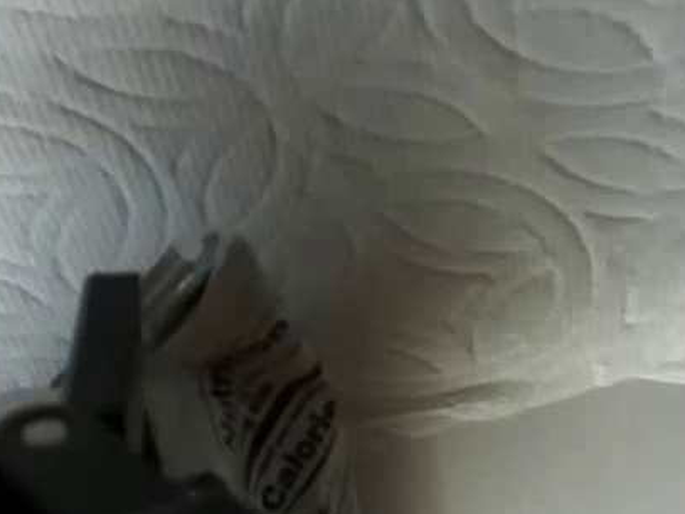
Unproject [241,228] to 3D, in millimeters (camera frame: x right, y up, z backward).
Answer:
(-16, 5, -197)

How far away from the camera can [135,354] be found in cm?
13.8

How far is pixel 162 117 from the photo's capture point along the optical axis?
17.8cm

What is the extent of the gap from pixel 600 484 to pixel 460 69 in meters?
0.12

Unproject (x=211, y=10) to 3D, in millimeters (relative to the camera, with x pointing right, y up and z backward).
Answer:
(-18, 33, -164)

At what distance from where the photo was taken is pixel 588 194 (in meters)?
0.20

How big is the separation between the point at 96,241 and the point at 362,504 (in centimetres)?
9.7

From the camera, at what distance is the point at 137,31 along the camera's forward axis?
0.540 ft

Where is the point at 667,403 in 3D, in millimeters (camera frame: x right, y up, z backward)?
(60, -27, -244)

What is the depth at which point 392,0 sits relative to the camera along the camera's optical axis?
167 millimetres

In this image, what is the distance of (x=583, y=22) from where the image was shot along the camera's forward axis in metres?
0.17

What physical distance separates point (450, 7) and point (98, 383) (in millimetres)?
74

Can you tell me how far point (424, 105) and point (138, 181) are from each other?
0.04m

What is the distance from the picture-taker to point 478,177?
0.637 ft

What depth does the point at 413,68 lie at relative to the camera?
0.581ft

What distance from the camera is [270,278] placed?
0.21 m
